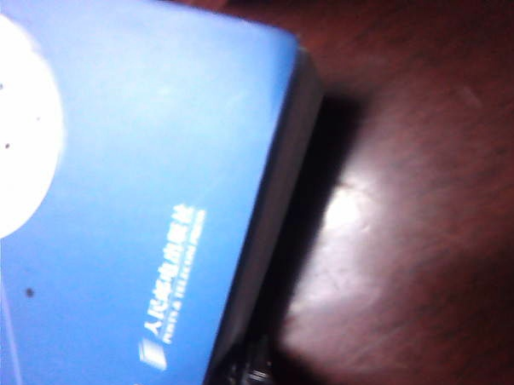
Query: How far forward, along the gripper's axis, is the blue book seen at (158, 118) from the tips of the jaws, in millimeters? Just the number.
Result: 7
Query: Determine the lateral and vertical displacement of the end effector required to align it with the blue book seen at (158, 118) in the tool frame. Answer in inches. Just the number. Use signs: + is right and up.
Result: [-0.5, 2.3]
